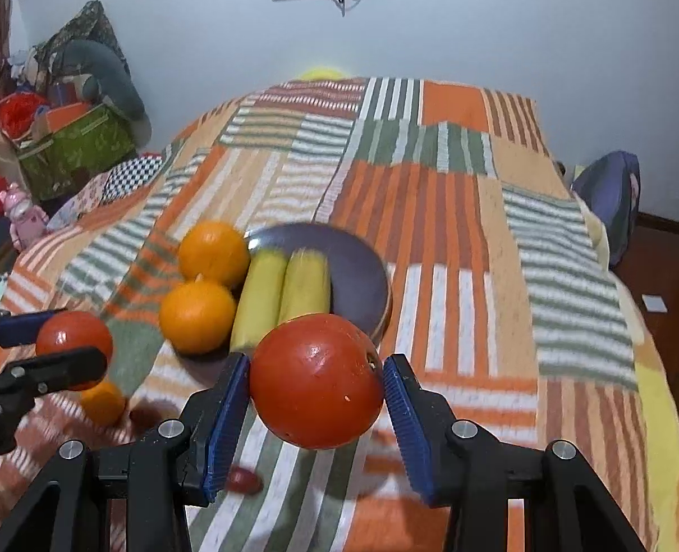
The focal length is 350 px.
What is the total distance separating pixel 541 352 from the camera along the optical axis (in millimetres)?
235

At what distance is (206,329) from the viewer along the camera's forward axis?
0.24 meters

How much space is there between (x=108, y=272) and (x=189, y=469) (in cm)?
38.2

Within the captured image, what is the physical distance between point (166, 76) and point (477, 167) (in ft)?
4.72

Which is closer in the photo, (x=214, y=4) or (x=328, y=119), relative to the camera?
(x=328, y=119)

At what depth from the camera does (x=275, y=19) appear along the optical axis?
1032 millimetres

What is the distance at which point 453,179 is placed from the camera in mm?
421

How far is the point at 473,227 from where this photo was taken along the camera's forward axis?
0.36 metres

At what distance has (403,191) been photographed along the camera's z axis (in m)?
0.40

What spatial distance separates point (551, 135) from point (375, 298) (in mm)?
1360

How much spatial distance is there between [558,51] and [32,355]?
163.6cm

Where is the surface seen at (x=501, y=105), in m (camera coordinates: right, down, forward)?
(0.304, -0.311, 0.536)

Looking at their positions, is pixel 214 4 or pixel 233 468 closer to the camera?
pixel 233 468

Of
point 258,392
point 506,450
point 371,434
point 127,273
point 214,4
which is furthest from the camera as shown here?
point 214,4

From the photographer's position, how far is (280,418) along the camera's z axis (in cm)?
10.3

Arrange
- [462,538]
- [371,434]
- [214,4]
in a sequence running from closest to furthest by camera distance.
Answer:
[462,538] < [371,434] < [214,4]

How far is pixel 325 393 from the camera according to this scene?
0.331 ft

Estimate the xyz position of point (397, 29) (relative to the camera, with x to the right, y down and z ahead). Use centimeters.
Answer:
(22.4, -88.2, 100.8)

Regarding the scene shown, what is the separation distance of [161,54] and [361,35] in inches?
34.06

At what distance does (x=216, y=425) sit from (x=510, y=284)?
283 millimetres

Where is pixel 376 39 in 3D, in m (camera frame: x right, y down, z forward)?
(0.150, -0.858, 1.050)

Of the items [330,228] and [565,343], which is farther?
[330,228]

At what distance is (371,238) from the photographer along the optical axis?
0.35m
